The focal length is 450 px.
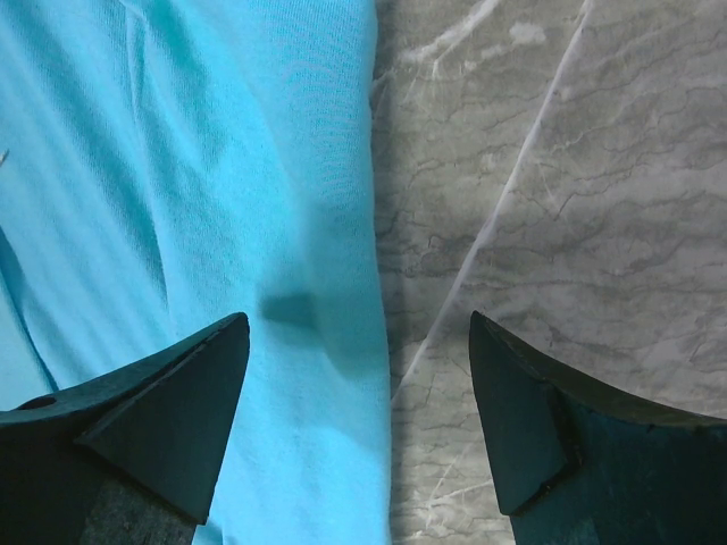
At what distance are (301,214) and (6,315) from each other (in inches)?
5.58

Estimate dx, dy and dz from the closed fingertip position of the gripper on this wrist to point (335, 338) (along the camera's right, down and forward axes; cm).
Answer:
(-0.8, 0.5, 0.6)

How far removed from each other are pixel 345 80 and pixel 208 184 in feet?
0.184

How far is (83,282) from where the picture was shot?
0.563 ft

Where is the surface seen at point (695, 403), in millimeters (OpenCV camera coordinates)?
(107, 44, 147)

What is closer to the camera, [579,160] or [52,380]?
[579,160]

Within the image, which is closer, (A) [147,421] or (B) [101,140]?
(A) [147,421]

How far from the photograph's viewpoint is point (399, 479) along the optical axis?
0.185 m

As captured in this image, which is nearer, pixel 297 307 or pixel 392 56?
pixel 392 56

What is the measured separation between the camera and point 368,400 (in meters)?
0.163

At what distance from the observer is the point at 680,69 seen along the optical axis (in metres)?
0.113

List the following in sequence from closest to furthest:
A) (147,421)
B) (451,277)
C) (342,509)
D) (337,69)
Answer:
(147,421) → (337,69) → (451,277) → (342,509)

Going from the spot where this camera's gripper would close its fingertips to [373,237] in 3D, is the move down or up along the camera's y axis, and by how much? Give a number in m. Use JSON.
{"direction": "up", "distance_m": 0.029}

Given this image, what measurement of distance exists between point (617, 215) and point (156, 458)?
0.435ft

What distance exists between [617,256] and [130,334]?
179 mm

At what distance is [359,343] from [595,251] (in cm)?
8.1

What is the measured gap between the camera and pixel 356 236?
13.9 cm

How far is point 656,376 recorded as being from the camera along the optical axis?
146 mm

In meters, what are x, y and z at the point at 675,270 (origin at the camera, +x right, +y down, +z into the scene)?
(0.090, 0.000, 0.132)

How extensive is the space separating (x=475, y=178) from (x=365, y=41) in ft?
0.161

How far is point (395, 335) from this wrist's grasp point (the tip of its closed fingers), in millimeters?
17

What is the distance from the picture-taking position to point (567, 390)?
0.084 meters

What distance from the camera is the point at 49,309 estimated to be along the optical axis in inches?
7.10

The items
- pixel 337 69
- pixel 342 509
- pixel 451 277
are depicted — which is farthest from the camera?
pixel 342 509

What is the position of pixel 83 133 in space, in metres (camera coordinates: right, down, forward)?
(-0.096, -0.045, 0.147)

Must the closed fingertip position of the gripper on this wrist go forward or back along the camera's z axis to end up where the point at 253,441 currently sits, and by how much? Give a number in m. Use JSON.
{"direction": "forward", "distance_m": 0.033}

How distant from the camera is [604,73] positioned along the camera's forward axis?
11.6 cm
